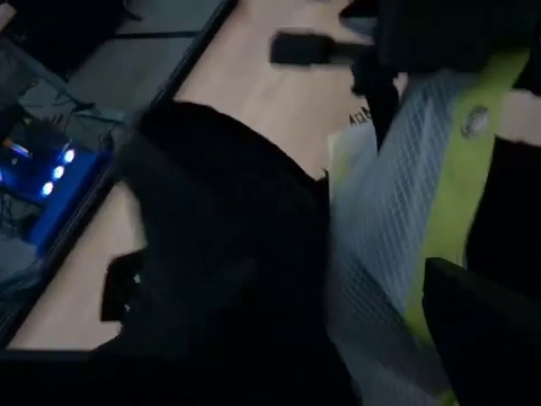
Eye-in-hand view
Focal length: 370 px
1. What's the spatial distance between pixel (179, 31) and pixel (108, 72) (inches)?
29.6
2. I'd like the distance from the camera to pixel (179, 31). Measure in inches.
119.4
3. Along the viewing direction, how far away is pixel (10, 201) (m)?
2.576
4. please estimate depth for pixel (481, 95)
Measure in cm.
14.8
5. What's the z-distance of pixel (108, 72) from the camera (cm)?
326.5
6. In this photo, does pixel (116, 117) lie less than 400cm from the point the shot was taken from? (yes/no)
Yes
